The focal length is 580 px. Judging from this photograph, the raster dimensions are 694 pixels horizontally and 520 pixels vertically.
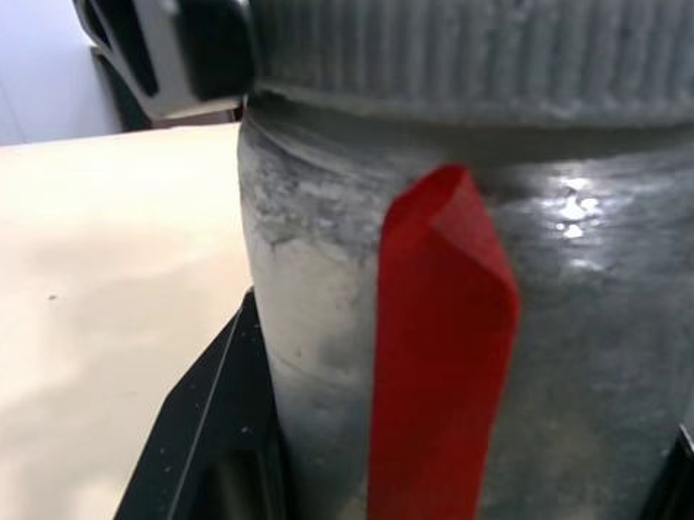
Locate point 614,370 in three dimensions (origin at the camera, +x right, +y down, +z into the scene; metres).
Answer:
(0.025, 0.011, 0.053)

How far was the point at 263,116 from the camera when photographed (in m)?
0.06

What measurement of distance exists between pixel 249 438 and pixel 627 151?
47mm

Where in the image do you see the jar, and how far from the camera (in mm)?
(569, 371), 53 mm

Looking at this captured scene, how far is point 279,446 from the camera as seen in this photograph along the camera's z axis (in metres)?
0.06

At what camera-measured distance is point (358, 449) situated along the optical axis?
5.7 centimetres

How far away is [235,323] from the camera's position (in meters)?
0.07

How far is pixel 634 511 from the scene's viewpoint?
6.0 centimetres

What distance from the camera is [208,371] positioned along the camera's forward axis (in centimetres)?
6.8

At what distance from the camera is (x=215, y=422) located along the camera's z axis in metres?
0.06

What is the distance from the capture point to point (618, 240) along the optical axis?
0.172 ft

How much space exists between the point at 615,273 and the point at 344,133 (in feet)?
0.10

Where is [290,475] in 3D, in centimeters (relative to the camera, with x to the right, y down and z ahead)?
(-0.6, 2.4, 6.5)

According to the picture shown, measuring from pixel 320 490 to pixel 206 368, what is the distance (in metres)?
0.02
